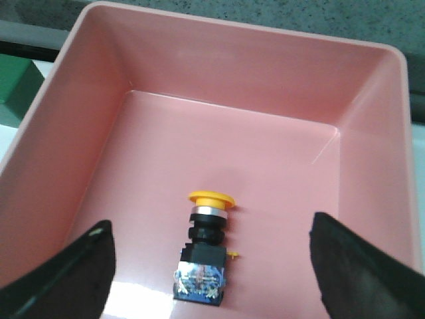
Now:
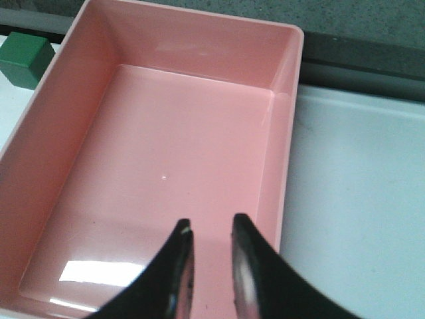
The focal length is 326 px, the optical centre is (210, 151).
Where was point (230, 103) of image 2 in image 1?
[279, 144]
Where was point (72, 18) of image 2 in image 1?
[65, 32]
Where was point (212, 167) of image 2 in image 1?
[260, 242]
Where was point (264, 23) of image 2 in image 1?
[344, 41]
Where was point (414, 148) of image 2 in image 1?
out of view
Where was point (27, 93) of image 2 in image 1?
[7, 131]
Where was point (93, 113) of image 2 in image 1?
[94, 160]
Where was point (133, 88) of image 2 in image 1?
[148, 124]
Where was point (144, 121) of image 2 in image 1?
[163, 171]
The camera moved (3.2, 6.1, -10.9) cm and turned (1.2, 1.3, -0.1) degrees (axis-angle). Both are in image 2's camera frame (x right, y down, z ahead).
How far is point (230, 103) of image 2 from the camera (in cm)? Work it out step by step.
Same point in image 1: (279, 144)
Lens distortion: small
With the camera's turn undone = (279, 144) rotated by (-1.2, -1.3, 0.1) degrees = (271, 151)
Shift in y = 151 - 103 = 48 px
Pixels from centre = 151 - 151 = 0 px
Depth = (focal length * move down - pixels from centre * move ahead) / shift = (326 * 6.1 - 0 * (-10.9)) / 48 = (1988.6 - 0) / 48 = 1988.6 / 48 = 41.4 cm
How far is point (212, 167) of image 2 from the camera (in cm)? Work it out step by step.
Same point in image 1: (260, 242)
Lens distortion: small
With the camera's turn undone = (260, 242) rotated by (-1.2, -1.3, 0.1) degrees = (253, 249)
Shift in y = 249 - 167 = 82 px
Pixels from centre = 249 - 151 = 98 px
Depth = (focal length * move down - pixels from centre * move ahead) / shift = (326 * 6.1 - 98 * (-10.9)) / 82 = (1988.6 - (-1068.2)) / 82 = 3056.8 / 82 = 37.3 cm
